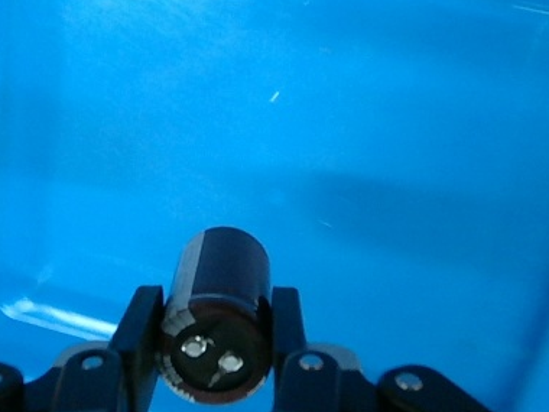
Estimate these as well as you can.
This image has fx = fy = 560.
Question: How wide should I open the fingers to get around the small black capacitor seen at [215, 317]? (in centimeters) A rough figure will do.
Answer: 3cm

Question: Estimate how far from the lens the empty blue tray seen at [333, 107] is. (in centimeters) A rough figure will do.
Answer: 25cm

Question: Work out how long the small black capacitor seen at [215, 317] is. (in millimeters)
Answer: 48mm

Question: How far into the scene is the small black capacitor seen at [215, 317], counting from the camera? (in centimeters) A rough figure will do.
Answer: 13cm

